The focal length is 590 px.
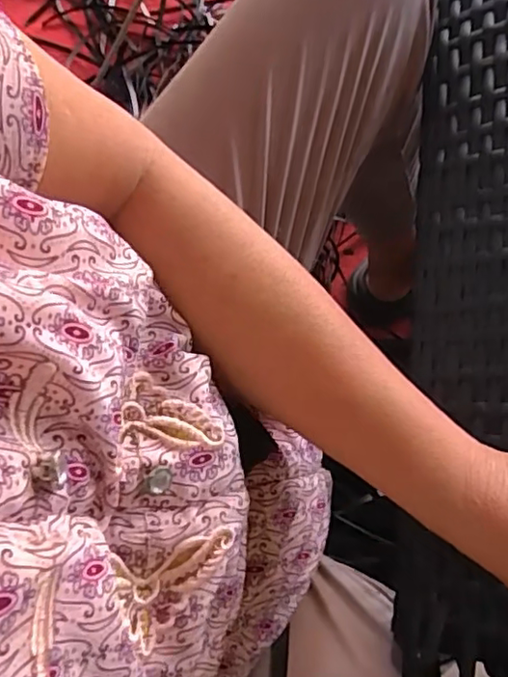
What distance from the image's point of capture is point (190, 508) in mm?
240

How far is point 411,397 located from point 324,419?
42mm

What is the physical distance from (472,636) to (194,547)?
0.663 feet

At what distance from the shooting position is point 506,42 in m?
0.450

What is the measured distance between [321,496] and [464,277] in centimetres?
17.8

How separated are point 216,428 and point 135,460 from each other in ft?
0.120

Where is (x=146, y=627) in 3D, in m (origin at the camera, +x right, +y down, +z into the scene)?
(-0.042, 0.114, 0.230)

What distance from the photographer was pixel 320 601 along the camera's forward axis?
392 mm

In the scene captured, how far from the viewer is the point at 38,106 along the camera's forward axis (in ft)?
0.704

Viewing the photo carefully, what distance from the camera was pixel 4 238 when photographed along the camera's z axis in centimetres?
18.2

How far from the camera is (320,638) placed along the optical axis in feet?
1.236

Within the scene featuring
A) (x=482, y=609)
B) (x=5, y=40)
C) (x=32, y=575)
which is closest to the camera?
(x=32, y=575)

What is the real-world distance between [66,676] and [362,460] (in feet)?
0.494

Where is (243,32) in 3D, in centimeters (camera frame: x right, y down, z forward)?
(-0.7, -22.9, 45.4)

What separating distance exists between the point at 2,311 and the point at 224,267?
0.119m

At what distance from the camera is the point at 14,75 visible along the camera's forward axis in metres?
0.207

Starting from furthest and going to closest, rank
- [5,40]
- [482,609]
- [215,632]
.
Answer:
1. [482,609]
2. [215,632]
3. [5,40]

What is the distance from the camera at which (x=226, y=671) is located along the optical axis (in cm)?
31.1

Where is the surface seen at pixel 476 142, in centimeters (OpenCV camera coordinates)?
(16.5, -14.3, 43.8)

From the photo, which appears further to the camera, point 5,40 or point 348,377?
point 348,377

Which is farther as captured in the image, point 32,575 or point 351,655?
point 351,655

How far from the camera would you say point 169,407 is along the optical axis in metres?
0.244
